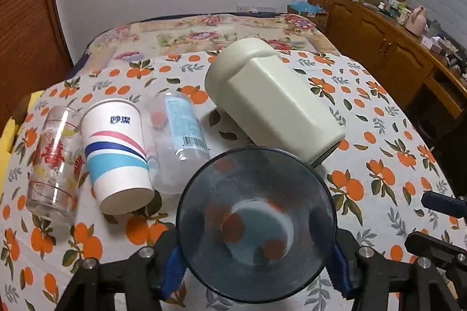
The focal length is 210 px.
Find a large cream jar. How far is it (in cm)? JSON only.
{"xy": [273, 102], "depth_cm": 17.4}
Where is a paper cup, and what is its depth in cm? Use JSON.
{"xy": [116, 154], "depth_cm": 13.7}
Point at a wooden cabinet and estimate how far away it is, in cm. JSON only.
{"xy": [397, 58], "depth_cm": 109.5}
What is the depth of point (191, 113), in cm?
18.2
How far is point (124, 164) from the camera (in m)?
0.138
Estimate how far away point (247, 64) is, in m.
0.182
